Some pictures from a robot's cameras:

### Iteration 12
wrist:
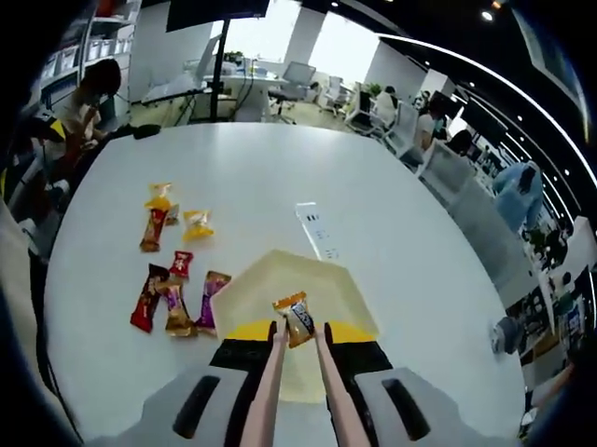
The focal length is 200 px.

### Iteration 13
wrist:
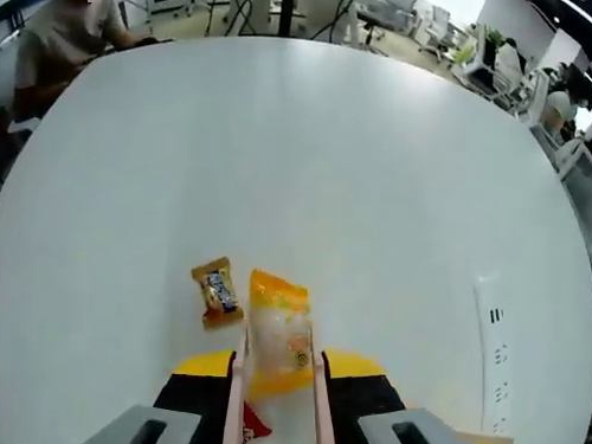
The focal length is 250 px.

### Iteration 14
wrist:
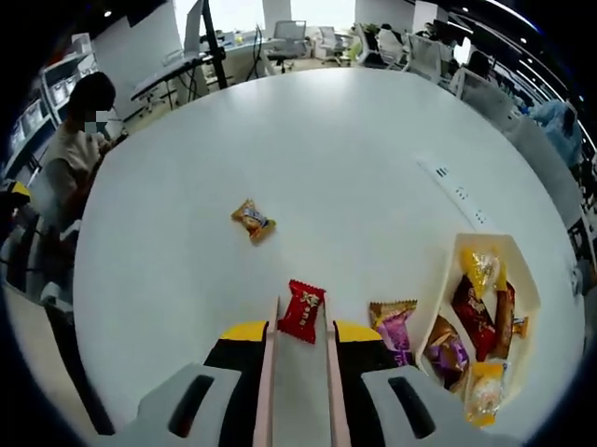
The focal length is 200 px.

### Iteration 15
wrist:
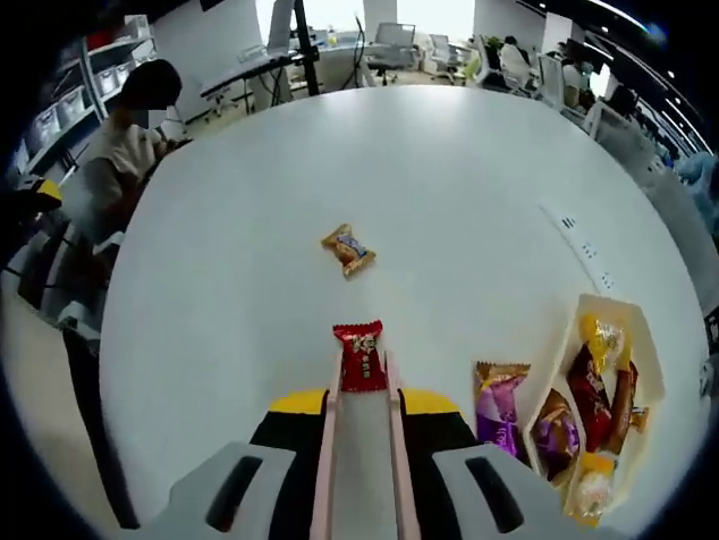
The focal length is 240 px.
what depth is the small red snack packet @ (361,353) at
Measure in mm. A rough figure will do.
It's 141 millimetres away.

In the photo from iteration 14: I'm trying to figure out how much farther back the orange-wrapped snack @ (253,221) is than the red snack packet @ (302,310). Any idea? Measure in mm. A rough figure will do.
40 millimetres behind.

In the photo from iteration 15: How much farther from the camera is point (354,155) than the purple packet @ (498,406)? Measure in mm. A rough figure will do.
Approximately 160 millimetres.

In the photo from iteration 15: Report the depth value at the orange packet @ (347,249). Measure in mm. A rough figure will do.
Roughly 184 millimetres from the viewpoint.

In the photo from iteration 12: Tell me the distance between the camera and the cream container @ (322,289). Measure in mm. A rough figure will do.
That's 282 millimetres.

